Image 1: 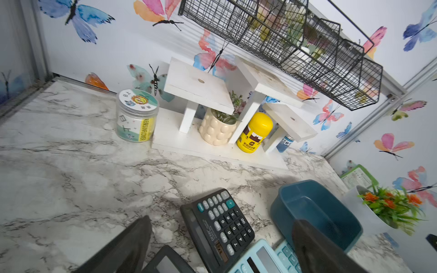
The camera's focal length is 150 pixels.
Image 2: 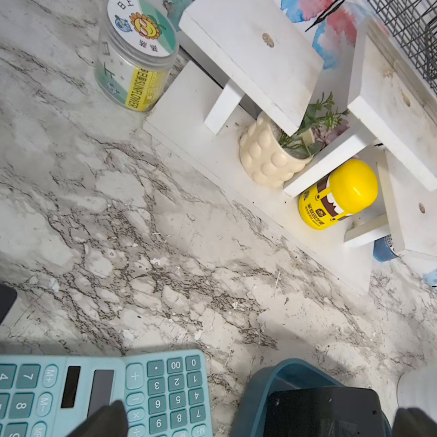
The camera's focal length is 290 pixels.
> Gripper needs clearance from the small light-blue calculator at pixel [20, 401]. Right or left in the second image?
Right.
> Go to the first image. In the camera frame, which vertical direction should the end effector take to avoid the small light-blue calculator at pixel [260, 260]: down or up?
Up.
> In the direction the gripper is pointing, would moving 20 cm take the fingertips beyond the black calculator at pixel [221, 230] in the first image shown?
Yep.
